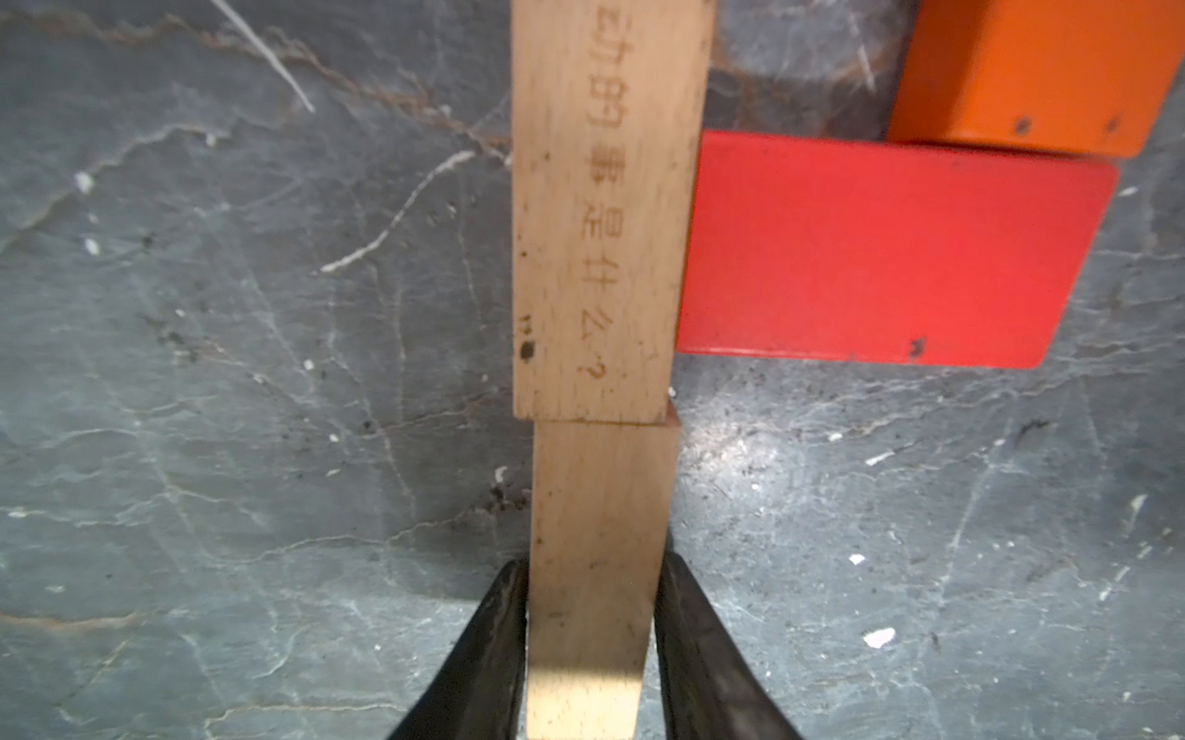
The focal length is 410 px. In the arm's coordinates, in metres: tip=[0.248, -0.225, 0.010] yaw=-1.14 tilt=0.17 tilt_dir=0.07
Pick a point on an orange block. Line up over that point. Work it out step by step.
Orange block: at (1051, 75)
Spot straight below the gripper: (591, 588)
Gap right in the picture ~ 0.059 m
Gap up in the picture ~ 0.093 m
Picture right, in the arm's axes = (cos(yaw), sin(yaw)) = (cos(-1.14), sin(-1.14)) = (0.418, -0.909)
Picture up, in the arm's axes = (-sin(yaw), cos(yaw)) = (0.909, 0.418)
Move = gap right * picture right + gap up * picture up = 0.059 * (0.418, -0.909) + 0.093 * (0.909, 0.418) = (0.109, -0.015) m
Goal = tip + move = (0.248, -0.225) + (0.109, -0.015) = (0.357, -0.240) m
Length of the move = sqrt(0.109**2 + (-0.015)**2) = 0.110 m
Lined up before moving (within 0.02 m)? 0.110 >= 0.02, so no
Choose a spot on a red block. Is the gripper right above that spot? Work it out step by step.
Red block: at (866, 253)
Spot straight below the gripper: (591, 588)
Gap right in the picture ~ 0.039 m
Gap up in the picture ~ 0.071 m
Picture right, in the arm's axes = (cos(yaw), sin(yaw)) = (cos(-1.14), sin(-1.14)) = (0.418, -0.909)
Picture up, in the arm's axes = (-sin(yaw), cos(yaw)) = (0.909, 0.418)
Move = gap right * picture right + gap up * picture up = 0.039 * (0.418, -0.909) + 0.071 * (0.909, 0.418) = (0.081, -0.006) m
Goal = tip + move = (0.248, -0.225) + (0.081, -0.006) = (0.329, -0.231) m
Length of the move = sqrt(0.081**2 + (-0.006)**2) = 0.081 m
Lined up (within 0.02 m)? 0.081 >= 0.02, so no
